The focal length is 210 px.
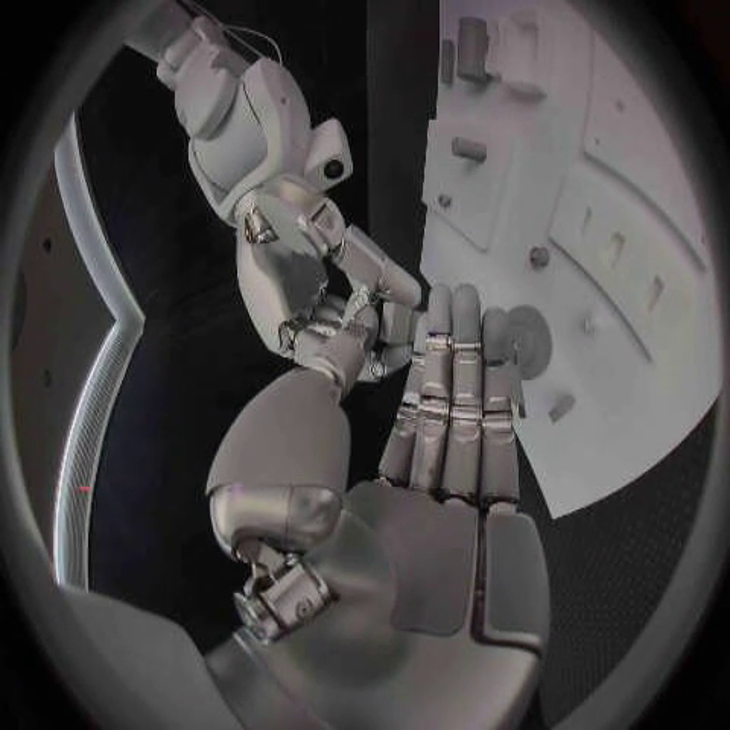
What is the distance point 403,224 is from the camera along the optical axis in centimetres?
40.7

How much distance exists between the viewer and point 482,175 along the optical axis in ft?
0.501

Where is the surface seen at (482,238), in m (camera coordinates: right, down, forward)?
(0.121, -0.108, 0.185)

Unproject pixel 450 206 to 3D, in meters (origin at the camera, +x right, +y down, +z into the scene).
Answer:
(0.101, -0.157, 0.216)

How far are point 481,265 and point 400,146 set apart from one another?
0.905ft

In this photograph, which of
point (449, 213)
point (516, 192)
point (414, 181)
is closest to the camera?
point (516, 192)

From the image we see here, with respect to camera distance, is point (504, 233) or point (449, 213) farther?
point (449, 213)

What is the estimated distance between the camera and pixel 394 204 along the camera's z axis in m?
0.425

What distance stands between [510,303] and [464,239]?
0.295ft

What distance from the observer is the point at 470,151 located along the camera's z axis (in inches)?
5.43

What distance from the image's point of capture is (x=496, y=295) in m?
0.195

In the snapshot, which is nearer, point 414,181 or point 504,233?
point 504,233

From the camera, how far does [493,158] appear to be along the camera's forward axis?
0.134m

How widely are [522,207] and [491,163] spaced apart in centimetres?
4.5

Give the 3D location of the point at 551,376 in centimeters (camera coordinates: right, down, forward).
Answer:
(15.9, 0.8, 14.0)

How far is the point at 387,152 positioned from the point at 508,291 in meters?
0.394

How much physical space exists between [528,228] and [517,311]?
63 millimetres

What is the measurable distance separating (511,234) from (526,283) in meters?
0.039

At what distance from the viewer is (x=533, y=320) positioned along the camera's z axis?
15.3 centimetres

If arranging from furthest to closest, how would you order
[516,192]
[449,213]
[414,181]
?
[414,181] > [449,213] > [516,192]

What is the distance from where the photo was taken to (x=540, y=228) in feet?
0.392

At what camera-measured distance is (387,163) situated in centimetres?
39.4
